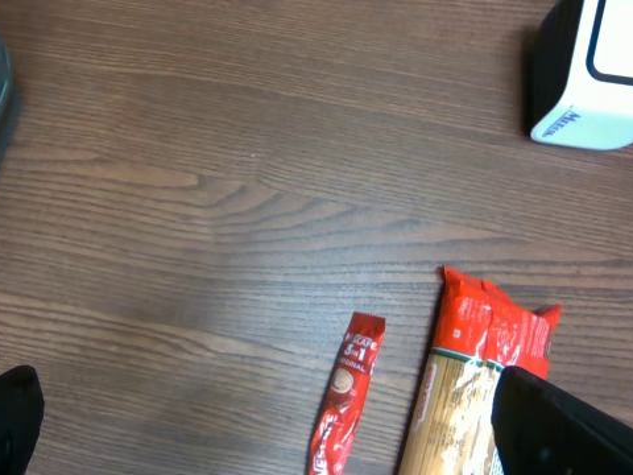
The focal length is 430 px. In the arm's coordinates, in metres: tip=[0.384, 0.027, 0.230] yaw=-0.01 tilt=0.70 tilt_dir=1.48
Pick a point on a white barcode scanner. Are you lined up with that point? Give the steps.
White barcode scanner: pixel (607, 63)
Where the gripper would land if lowered vertically: (239, 359)
Gap right in the image ≈ 0.271 m
Gap up in the image ≈ 0.218 m
Image right, in the arm's axes = (cos(yaw), sin(yaw)) = (cos(-0.01), sin(-0.01)) = (1.000, -0.010)
Image up, in the arm's axes = (-sin(yaw), cos(yaw)) = (0.010, 1.000)
Move = gap right · image right + gap up · image up = 0.271 · (1.000, -0.010) + 0.218 · (0.010, 1.000) = (0.273, 0.215) m
Target = tip + move = (0.384, 0.027) + (0.273, 0.215) = (0.657, 0.242) m
Length of the move = √(0.273² + 0.215²) = 0.347 m
Lined up (within 0.02 m)? 0.347 ≥ 0.02, so no
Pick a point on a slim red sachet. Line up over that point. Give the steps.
Slim red sachet: pixel (331, 442)
Where the gripper would land if lowered vertically: (239, 359)
Gap right in the image ≈ 0.067 m
Gap up in the image ≈ -0.057 m
Image right, in the arm's axes = (cos(yaw), sin(yaw)) = (cos(-0.01), sin(-0.01)) = (1.000, -0.010)
Image up, in the arm's axes = (-sin(yaw), cos(yaw)) = (0.010, 1.000)
Move = gap right · image right + gap up · image up = 0.067 · (1.000, -0.010) + (-0.057) · (0.010, 1.000) = (0.066, -0.058) m
Target = tip + move = (0.384, 0.027) + (0.066, -0.058) = (0.450, -0.031) m
Length of the move = √(0.066² + (-0.058)²) = 0.088 m
Lined up before the move (within 0.02 m)? 0.088 ≥ 0.02, so no
